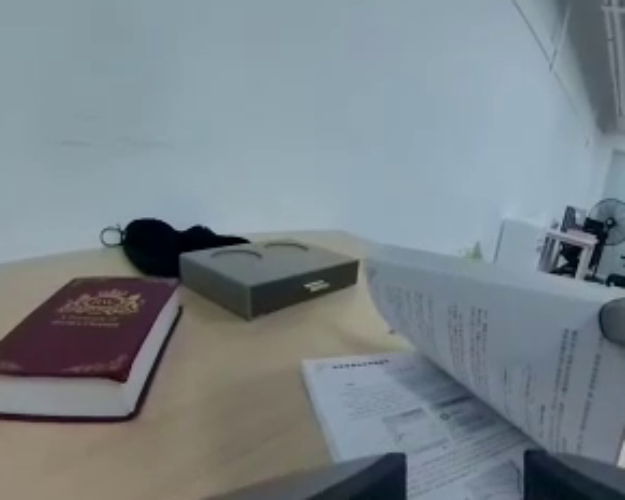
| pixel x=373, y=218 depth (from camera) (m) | 1.3 |
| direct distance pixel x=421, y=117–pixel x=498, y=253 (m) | 1.4 |
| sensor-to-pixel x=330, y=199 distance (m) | 1.1 |
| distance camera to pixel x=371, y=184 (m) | 1.2 |
